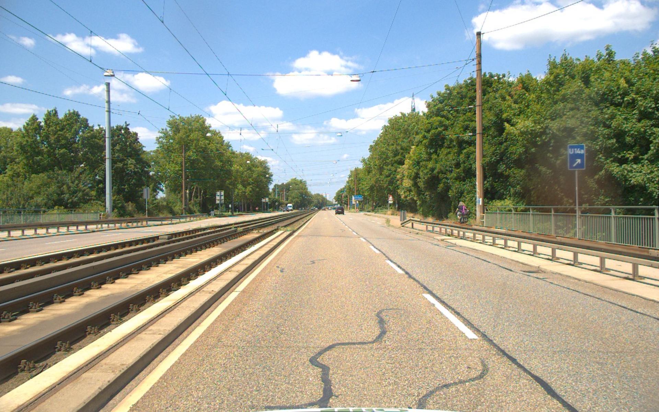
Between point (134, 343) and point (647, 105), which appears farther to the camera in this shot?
point (647, 105)

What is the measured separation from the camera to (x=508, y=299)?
29.3 feet

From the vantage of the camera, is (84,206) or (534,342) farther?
(84,206)

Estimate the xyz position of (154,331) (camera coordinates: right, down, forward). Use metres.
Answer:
(-1.96, 1.34, 6.02)

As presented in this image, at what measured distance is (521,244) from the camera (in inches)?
703

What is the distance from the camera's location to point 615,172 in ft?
69.1

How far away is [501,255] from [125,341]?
12.9 m

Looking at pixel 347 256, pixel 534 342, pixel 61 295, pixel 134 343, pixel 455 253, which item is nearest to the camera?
pixel 134 343

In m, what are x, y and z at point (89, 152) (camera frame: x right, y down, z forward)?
(-24.46, -4.73, 55.22)

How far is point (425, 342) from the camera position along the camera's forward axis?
6263 millimetres

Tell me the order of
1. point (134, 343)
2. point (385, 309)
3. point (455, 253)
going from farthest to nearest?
point (455, 253), point (385, 309), point (134, 343)

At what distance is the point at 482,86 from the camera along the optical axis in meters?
44.4

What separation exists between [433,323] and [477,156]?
30203mm

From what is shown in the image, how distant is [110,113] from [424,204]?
103ft

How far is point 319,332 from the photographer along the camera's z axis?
6.55 m

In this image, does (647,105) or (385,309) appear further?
(647,105)

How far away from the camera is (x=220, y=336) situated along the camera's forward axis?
6.43m

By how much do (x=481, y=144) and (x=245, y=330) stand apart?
31538mm

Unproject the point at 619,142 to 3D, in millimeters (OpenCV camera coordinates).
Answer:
(10975, -2189, 21369)

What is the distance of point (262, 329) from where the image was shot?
6761 millimetres

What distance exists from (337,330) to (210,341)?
1.52m

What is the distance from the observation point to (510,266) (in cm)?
1397

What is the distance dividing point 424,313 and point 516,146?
26.2m
